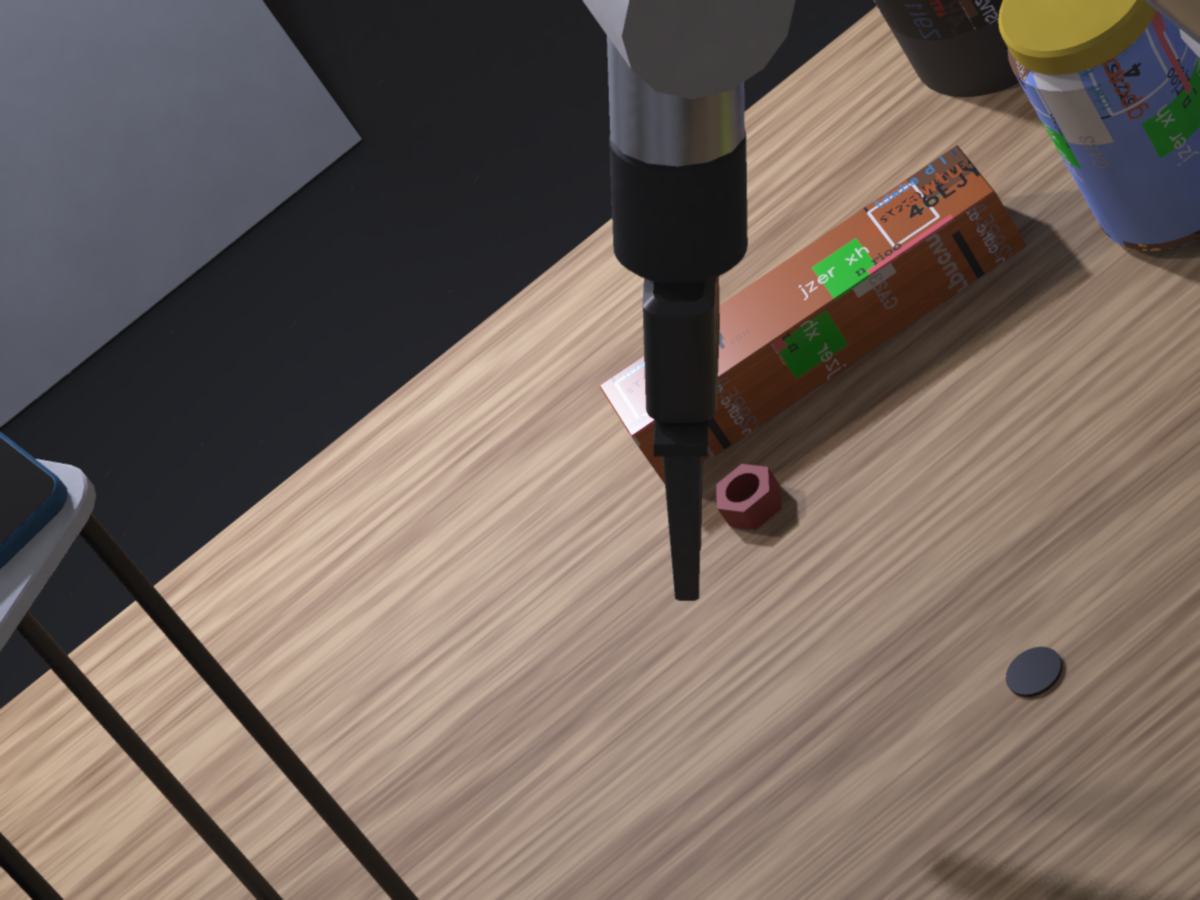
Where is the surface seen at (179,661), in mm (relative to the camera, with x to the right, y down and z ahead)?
(-200, 101, 2074)

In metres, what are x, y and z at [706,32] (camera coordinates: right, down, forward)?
(0.040, -0.155, 1.616)

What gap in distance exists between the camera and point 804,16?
10.395 ft

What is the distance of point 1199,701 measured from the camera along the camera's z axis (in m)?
1.77

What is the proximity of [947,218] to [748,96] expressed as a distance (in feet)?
3.88

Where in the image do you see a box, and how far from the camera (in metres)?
[840,299], 1.968 metres

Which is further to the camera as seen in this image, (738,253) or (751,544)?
(751,544)

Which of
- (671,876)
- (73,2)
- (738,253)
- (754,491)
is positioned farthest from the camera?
(73,2)

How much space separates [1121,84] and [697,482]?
0.28 metres

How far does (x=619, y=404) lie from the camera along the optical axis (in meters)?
1.99

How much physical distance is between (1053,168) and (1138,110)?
13.9cm

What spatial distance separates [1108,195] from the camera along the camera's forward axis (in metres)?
1.92

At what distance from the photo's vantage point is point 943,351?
6.464ft

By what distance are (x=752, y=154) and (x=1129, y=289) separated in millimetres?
253

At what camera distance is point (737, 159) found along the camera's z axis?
1.67 meters

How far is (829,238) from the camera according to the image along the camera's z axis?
2.00m

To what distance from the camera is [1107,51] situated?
1.86 metres

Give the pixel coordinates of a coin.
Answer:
[1034, 671]

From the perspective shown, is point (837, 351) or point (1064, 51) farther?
point (837, 351)
